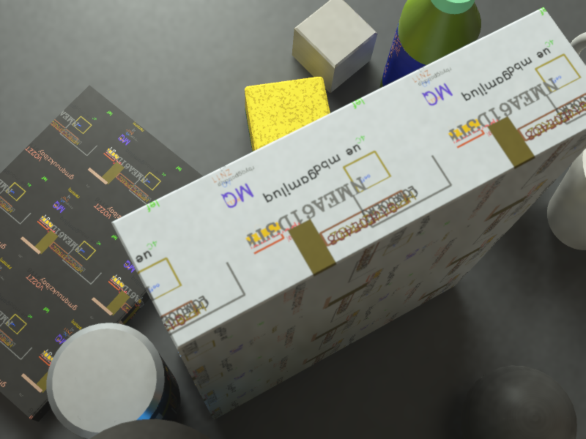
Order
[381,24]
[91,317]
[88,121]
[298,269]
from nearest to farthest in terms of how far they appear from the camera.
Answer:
[298,269]
[91,317]
[88,121]
[381,24]

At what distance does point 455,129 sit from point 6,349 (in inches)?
14.82

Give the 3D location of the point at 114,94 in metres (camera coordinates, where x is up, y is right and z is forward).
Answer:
(0.097, -0.138, 0.675)

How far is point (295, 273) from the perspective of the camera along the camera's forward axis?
1.069 ft

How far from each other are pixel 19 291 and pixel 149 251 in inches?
12.24

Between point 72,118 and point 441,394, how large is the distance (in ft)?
1.095

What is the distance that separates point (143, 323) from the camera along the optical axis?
62.2cm

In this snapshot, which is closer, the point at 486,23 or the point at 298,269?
the point at 298,269

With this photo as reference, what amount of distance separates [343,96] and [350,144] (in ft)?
1.140

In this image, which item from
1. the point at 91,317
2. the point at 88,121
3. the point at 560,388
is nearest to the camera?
the point at 560,388

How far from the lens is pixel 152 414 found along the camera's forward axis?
0.489 metres

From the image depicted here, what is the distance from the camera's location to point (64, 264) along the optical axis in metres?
0.610

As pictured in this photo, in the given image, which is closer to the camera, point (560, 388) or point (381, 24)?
point (560, 388)

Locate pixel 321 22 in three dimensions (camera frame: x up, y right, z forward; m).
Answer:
(0.147, 0.022, 0.652)

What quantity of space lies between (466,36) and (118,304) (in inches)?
11.65

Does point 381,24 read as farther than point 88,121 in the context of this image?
Yes

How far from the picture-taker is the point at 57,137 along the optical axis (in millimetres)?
639

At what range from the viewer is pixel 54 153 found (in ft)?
2.084

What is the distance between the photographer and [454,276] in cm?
58.0

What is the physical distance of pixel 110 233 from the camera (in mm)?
619

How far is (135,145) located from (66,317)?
5.26 inches

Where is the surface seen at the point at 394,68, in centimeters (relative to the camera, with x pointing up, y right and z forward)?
(10.9, 7.3, 62.8)

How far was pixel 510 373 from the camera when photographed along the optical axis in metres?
0.564
